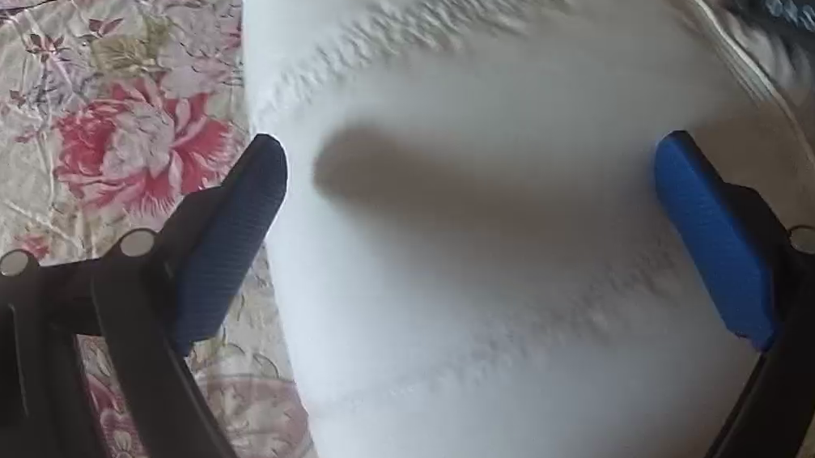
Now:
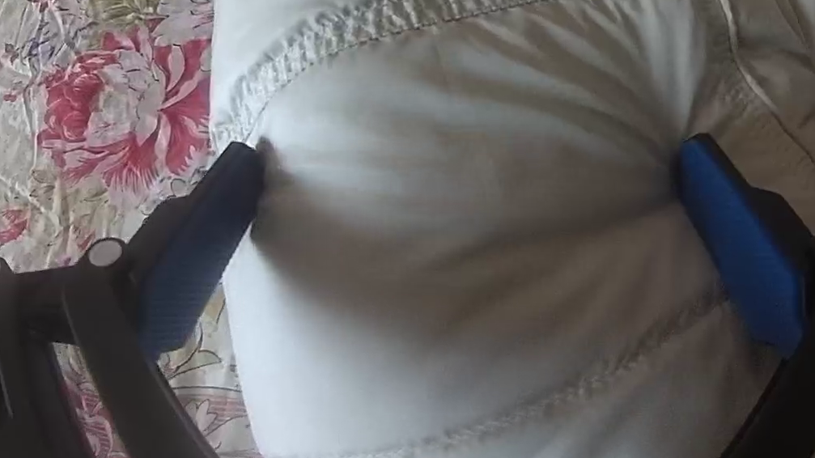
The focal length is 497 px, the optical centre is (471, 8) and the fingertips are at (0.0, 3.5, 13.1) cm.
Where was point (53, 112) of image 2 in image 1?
[68, 152]
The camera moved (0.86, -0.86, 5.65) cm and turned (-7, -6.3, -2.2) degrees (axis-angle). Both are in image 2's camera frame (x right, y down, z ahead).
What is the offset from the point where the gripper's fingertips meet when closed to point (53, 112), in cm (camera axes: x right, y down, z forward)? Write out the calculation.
Match in image 1: (68, 152)
Lens distortion: too large to triangulate
Estimated depth ≈ 19.9 cm
Right of the camera ≈ -23.3 cm
Down from the camera ≈ 5.8 cm
From the fingertips = (right, down, depth) − fingertips = (-23.3, 5.8, 19.9) − (0.0, 3.5, 13.1) = (-23.3, 2.3, 6.8) cm
Is that point where the fingertips would close? no
